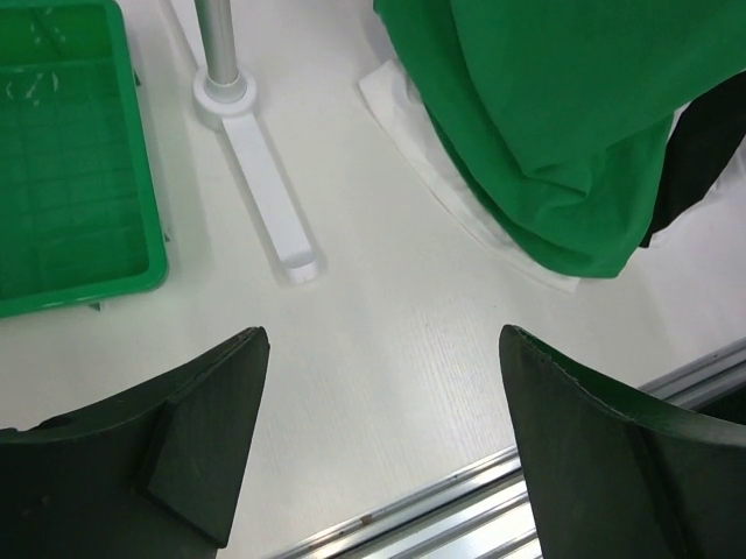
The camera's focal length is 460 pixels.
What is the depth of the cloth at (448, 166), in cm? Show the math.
True span ~ 26.8 cm
Edge pixels: (371, 73), (545, 284)
Span in pixels = sqrt((545 - 371)**2 + (284 - 73)**2) = 273 px
Distance from the camera = focal length * true span / span in pixels = 460 * 26.8 / 273 = 45.2 cm
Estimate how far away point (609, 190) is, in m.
0.399
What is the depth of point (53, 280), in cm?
35.7
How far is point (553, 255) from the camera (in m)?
0.426
